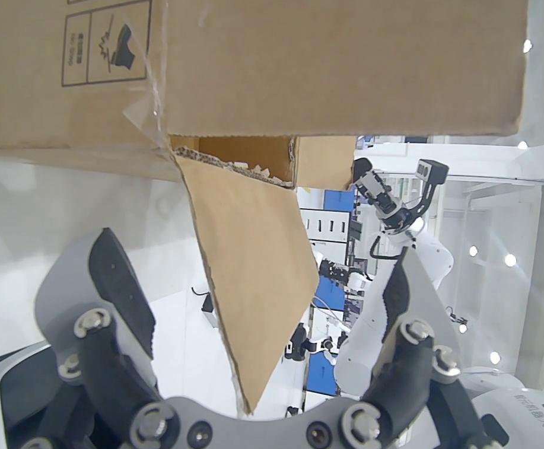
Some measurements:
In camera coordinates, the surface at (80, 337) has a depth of 7.3 centimeters.
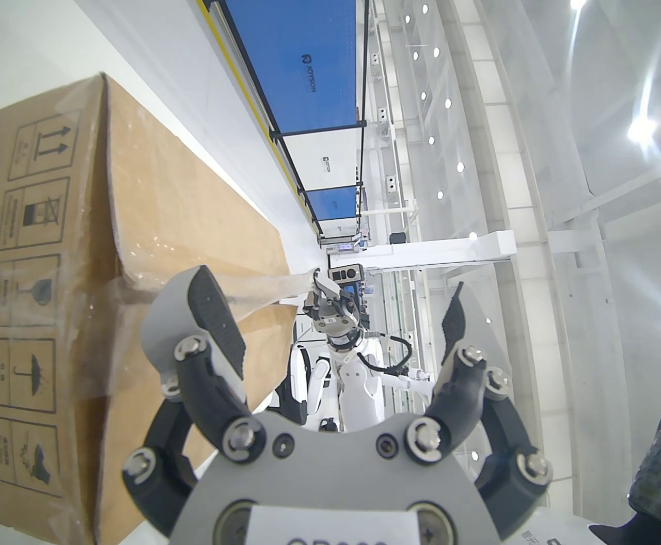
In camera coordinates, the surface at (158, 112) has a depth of 36.0 centimeters.
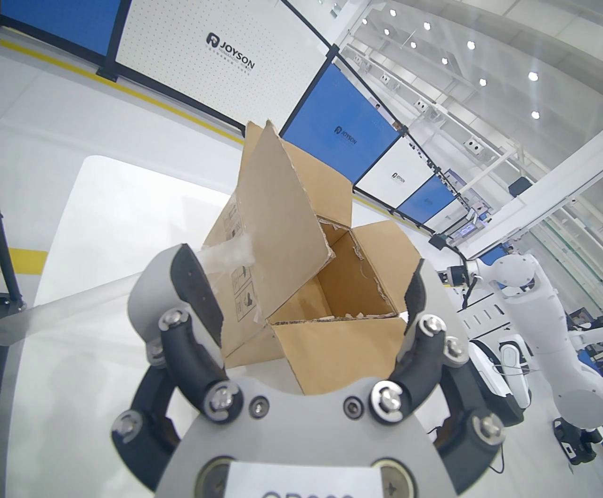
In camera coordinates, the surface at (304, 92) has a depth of 215.3 centimeters.
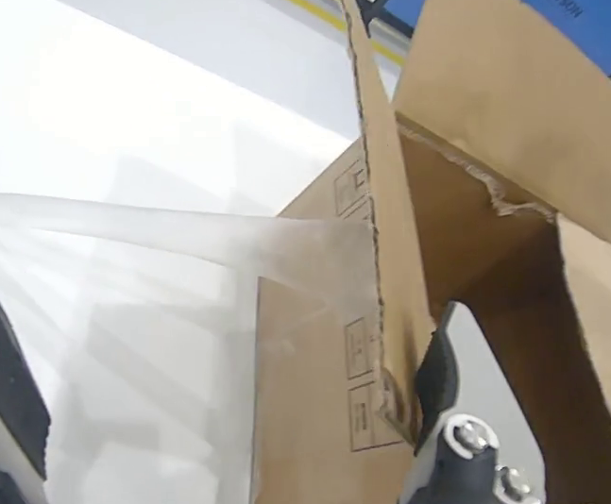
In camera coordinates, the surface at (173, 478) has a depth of 26.4 centimeters.
